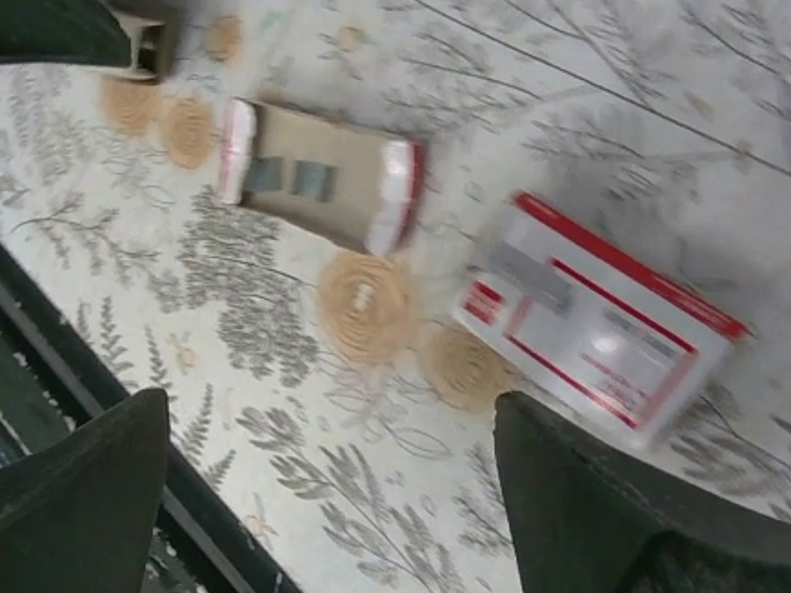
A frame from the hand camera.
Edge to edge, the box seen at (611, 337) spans 1.6 inches.
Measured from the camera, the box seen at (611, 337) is 7.1 inches away.
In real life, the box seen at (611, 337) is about 2.6 inches long.
